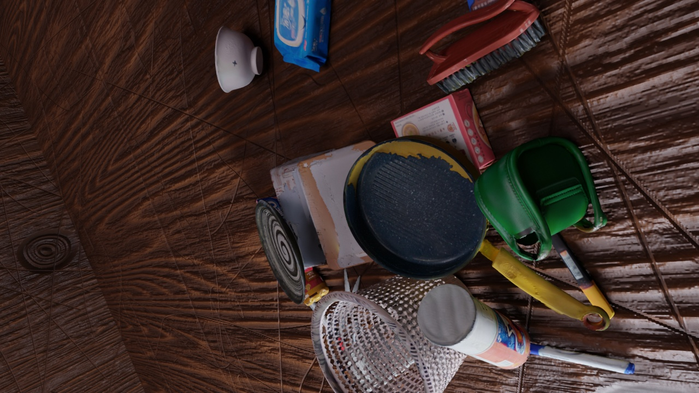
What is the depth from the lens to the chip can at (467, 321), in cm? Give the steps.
Opposite edges: (423, 298), (522, 364)
Actual span across the view ≈ 15.3 cm
Span in pixels = √((522 − 423)² + (364 − 298)²) = 119 px
Focal length ≈ 500 px
Distance from the camera = focal length × actual span ÷ span in pixels = 500 × 15.3 ÷ 119 = 64.3 cm
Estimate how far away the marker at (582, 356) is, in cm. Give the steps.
Opposite edges: (530, 348), (635, 369)
Actual span across the view ≈ 14.2 cm
Span in pixels = √((635 − 530)² + (369 − 348)²) = 107 px
Distance from the camera = focal length × actual span ÷ span in pixels = 500 × 14.2 ÷ 107 = 66.4 cm
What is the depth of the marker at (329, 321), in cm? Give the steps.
Opposite edges: (339, 299), (339, 353)
Actual span across the view ≈ 11.4 cm
Span in pixels = 353 − 299 = 54 px
Distance from the camera = focal length × actual span ÷ span in pixels = 500 × 11.4 ÷ 54 = 105.6 cm
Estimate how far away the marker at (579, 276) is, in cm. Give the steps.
Opposite edges: (552, 236), (611, 318)
Actual span across the view ≈ 12.5 cm
Span in pixels = √((611 − 552)² + (318 − 236)²) = 101 px
Distance from the camera = focal length × actual span ÷ span in pixels = 500 × 12.5 ÷ 101 = 61.9 cm
